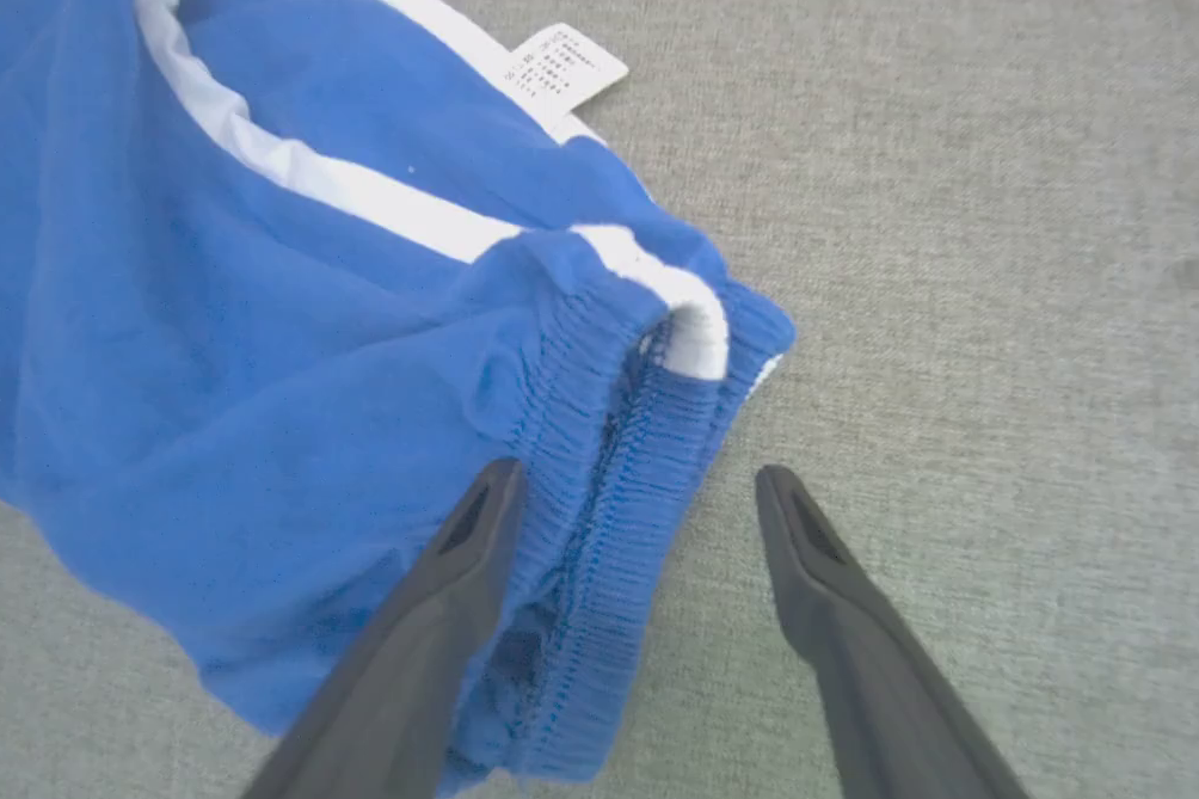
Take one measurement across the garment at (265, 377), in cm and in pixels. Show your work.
Physical size ≈ 14.4 cm
Opposite edges: (98, 590), (496, 84)
Size in the image = sqrt((496 - 98)^2 + (590 - 84)^2) = 644 px
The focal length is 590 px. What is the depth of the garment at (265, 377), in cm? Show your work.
Depth = focal length * physical size / size in the image = 590 * 14.4 / 644 = 13.2 cm
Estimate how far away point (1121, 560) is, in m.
0.109
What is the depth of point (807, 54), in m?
0.142
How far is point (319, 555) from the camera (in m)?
0.115
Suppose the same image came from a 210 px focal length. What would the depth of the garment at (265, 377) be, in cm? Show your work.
Depth = focal length * physical size / size in the image = 210 * 14.4 / 644 = 4.7 cm
